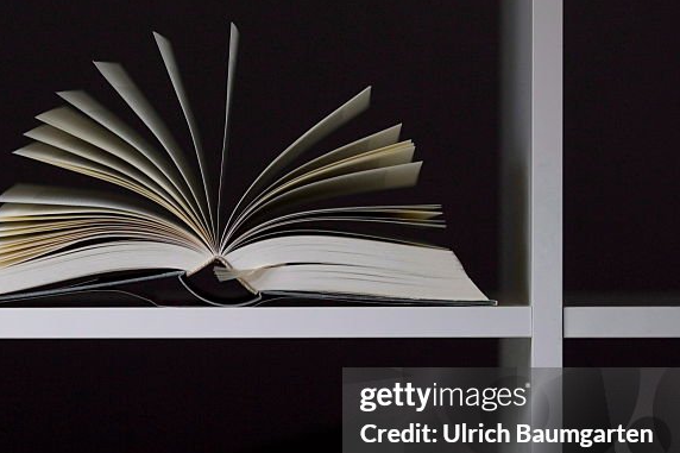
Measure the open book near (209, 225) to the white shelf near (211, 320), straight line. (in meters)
The distance of the open book near (209, 225) from the white shelf near (211, 320) is about 0.05 metres.
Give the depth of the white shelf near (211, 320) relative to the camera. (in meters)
The distance between the lens and the white shelf near (211, 320) is 0.70 metres.
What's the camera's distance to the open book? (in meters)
The open book is at a depth of 0.72 metres.
